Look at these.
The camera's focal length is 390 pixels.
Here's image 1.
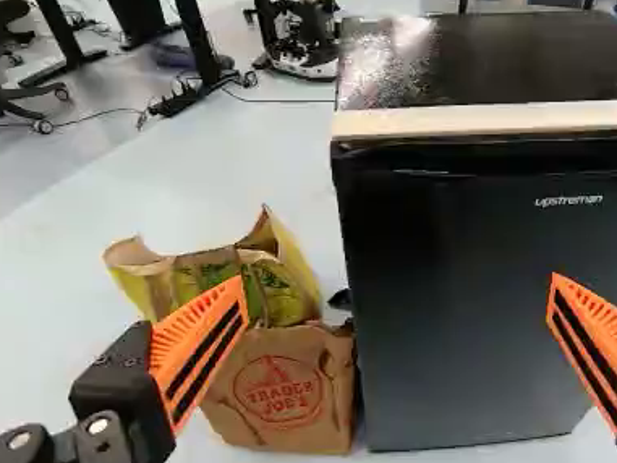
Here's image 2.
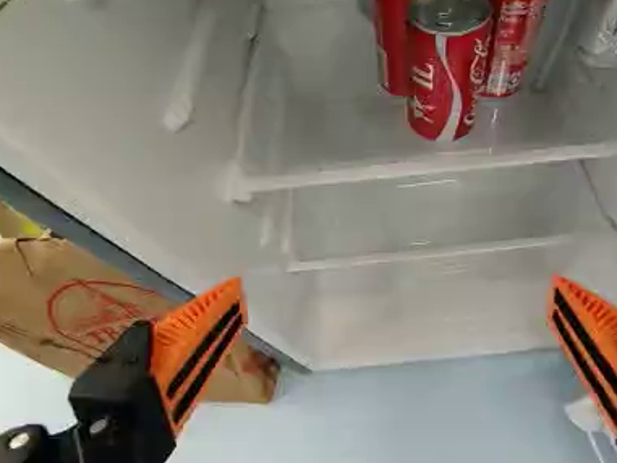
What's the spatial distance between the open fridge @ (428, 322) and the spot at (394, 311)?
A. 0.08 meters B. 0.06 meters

B

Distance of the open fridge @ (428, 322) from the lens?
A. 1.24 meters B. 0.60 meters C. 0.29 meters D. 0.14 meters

B

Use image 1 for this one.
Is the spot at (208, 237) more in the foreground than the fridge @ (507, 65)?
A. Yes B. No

B

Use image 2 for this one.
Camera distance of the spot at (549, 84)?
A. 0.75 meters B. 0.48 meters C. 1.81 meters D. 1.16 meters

B

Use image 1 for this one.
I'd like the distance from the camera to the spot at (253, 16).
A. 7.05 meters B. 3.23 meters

B

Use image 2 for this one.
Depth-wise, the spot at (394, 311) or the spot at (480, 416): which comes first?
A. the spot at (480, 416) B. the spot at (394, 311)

A

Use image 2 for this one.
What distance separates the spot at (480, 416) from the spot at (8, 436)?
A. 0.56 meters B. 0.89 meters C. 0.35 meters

A

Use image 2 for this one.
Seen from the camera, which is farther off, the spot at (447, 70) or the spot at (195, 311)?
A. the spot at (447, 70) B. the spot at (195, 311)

A

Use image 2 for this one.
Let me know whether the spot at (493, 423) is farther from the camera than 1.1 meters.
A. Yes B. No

B

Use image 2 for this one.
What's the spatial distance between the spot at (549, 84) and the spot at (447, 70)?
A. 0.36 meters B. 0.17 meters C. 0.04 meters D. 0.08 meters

A

